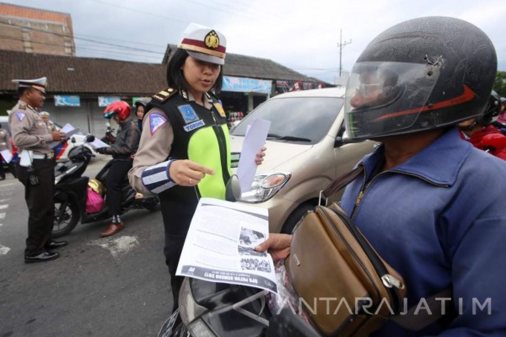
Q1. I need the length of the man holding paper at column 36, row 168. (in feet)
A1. 5.2 feet

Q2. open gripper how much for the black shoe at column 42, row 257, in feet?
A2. 0.3 feet

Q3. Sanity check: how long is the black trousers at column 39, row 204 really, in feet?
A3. 2.7 feet

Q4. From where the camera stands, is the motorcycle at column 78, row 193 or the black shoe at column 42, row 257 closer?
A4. the black shoe

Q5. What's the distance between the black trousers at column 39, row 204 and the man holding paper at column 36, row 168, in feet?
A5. 1.0 feet

